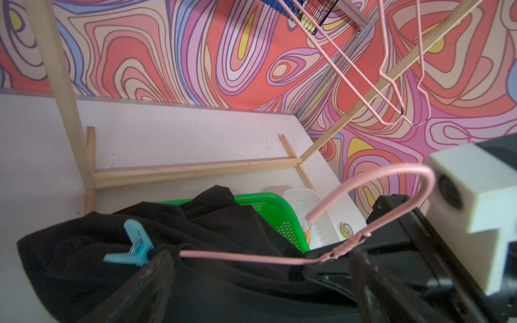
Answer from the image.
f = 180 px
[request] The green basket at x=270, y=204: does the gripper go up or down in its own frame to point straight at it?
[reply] Down.
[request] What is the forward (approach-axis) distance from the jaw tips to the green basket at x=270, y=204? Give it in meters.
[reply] 0.289 meters.
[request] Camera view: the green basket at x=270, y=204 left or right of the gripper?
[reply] Right.
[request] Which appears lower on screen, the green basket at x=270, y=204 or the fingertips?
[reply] The fingertips.
